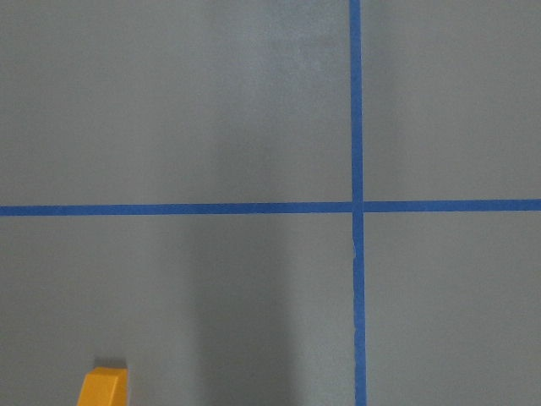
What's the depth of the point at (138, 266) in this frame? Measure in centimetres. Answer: 37.6 centimetres
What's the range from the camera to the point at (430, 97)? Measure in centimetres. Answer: 35.5 centimetres
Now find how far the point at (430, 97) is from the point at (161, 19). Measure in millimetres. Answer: 268 millimetres
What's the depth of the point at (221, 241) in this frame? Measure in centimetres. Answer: 36.9 centimetres
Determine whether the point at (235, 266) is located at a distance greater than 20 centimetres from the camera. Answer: yes
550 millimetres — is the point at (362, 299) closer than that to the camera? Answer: yes
